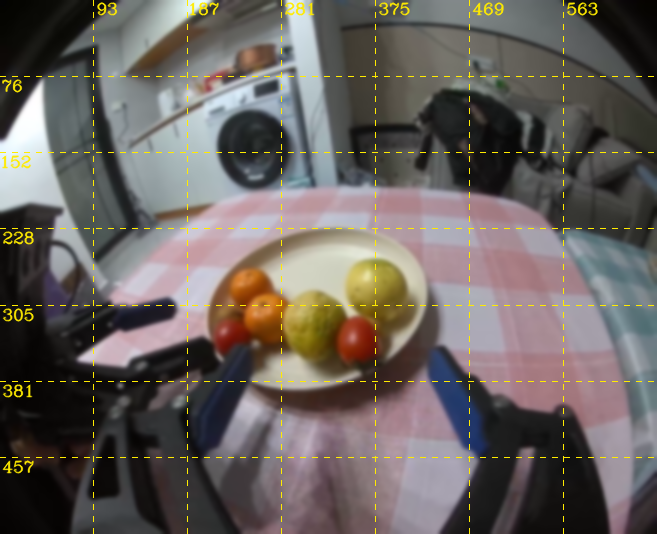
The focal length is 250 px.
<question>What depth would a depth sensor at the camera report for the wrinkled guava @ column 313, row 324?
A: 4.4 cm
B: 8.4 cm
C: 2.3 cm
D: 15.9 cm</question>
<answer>D</answer>
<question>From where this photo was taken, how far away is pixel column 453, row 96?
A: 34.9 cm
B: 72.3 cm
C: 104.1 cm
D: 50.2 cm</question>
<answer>B</answer>
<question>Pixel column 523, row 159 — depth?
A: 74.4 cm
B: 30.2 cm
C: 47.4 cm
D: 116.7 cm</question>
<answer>A</answer>
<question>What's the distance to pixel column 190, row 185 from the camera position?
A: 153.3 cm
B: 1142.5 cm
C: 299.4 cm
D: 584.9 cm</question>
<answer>A</answer>
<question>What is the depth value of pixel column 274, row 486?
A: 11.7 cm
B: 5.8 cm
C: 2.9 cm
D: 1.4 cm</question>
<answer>A</answer>
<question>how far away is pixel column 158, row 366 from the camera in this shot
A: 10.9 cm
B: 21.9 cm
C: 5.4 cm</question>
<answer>A</answer>
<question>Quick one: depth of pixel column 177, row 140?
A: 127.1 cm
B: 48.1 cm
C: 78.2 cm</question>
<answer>A</answer>
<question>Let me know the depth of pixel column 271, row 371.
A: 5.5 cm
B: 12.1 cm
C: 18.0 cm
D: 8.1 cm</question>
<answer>C</answer>
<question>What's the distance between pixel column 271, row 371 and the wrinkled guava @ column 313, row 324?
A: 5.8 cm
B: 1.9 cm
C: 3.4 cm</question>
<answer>A</answer>
